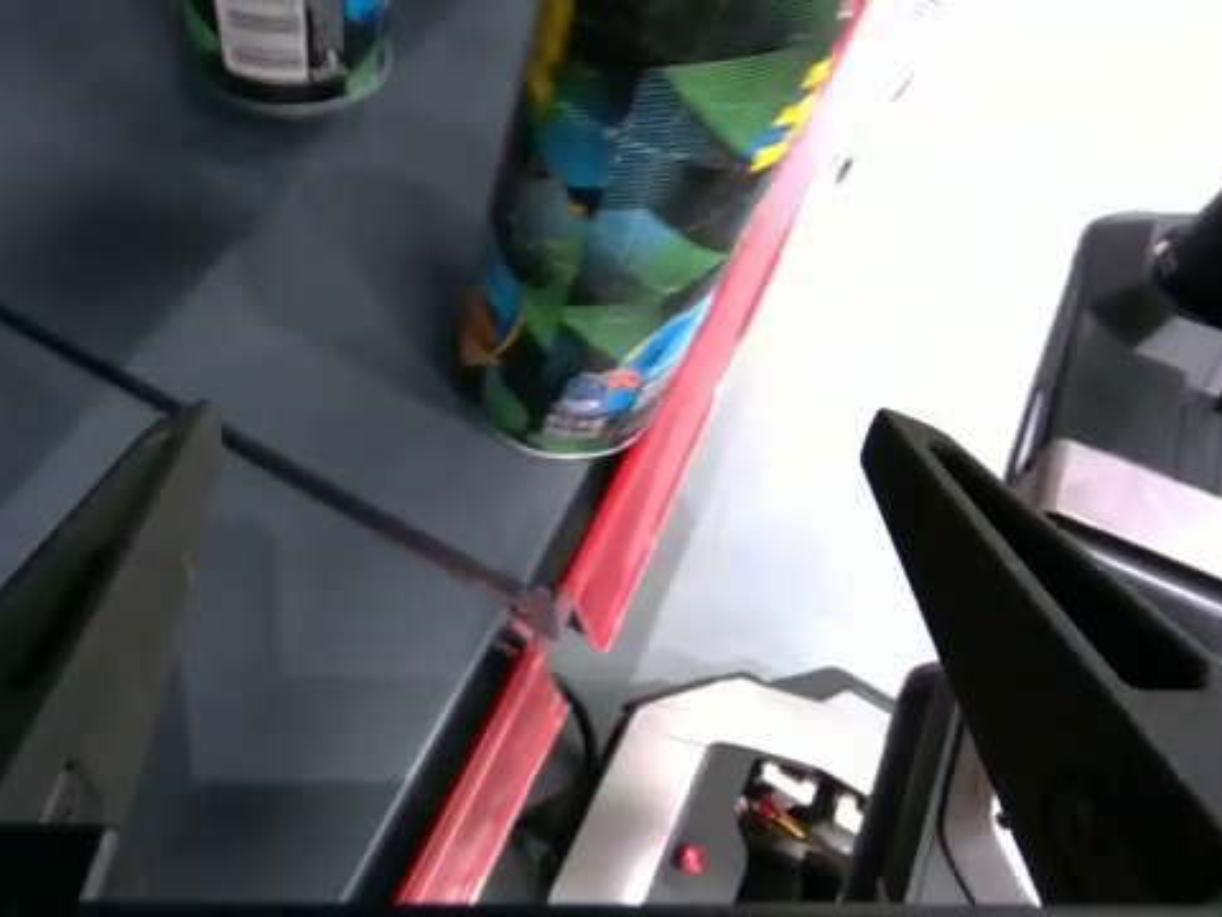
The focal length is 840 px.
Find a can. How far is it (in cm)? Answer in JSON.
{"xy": [670, 85], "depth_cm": 14.3}
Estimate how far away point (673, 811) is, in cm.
91.7
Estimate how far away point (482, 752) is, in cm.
21.4
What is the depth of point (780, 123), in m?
0.154
